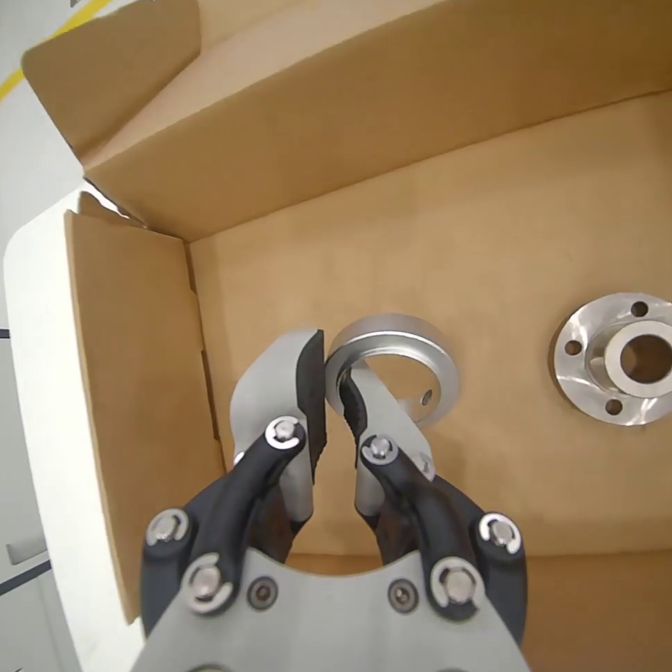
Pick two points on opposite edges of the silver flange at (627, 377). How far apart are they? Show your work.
True size: about 5.6 cm
Opposite edges: (627, 293), (627, 425)
Apparent size = 425 - 293 = 132 px
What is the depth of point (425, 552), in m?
0.066
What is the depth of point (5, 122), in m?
1.456
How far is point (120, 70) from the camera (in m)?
0.188
